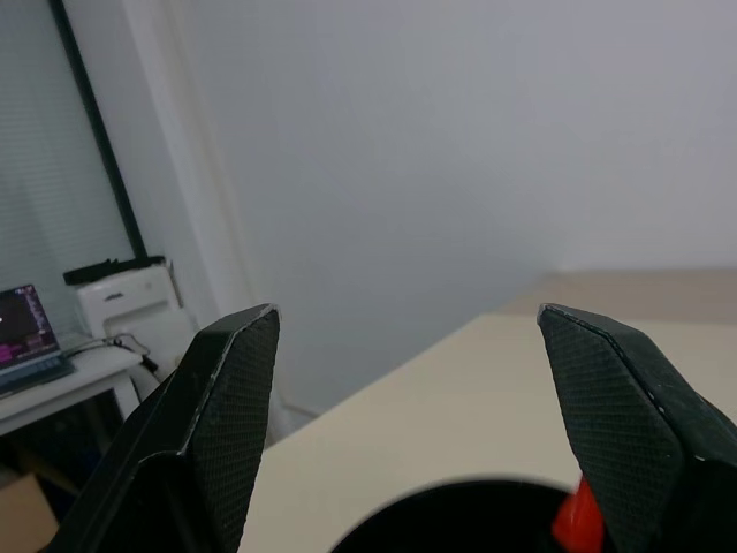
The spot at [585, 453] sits 8cm from the camera.
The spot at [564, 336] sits 9cm from the camera.
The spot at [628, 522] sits 7cm from the camera.
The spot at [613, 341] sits 7cm from the camera.
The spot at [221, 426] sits 7cm from the camera.
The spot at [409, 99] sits 84cm from the camera.
